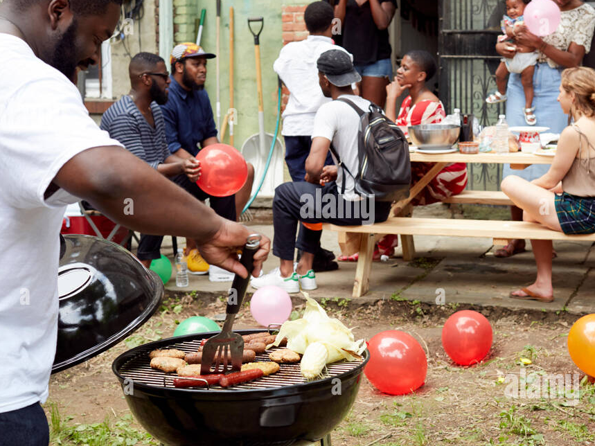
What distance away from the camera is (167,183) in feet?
6.94

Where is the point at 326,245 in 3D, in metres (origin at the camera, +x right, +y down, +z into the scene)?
(0.26, 0.20, 8.71)

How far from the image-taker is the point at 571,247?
8314 millimetres

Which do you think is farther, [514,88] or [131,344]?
[514,88]

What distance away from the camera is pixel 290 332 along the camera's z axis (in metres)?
3.31

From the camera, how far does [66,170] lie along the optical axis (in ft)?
6.41

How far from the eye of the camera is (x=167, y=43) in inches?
414

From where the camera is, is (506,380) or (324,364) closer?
(324,364)

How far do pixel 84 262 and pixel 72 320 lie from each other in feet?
0.97

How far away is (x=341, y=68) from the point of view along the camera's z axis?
6.72 meters

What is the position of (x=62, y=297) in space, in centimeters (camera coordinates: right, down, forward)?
(-69, 22, 287)

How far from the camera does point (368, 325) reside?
644 cm

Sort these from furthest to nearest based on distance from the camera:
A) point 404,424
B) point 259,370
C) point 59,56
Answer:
1. point 404,424
2. point 259,370
3. point 59,56

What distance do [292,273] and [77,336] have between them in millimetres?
4360

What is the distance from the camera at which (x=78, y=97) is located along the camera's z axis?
6.89ft

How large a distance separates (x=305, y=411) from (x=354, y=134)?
4.04m

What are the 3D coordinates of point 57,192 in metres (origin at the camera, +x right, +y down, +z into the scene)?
(-0.49, -0.06, 2.02)

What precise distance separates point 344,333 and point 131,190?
4.55 ft

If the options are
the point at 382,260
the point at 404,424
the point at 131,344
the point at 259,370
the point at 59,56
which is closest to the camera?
the point at 59,56

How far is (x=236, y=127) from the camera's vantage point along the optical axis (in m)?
10.6

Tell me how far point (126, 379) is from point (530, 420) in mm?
2495

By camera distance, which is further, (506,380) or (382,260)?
(382,260)

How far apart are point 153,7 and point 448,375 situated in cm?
646
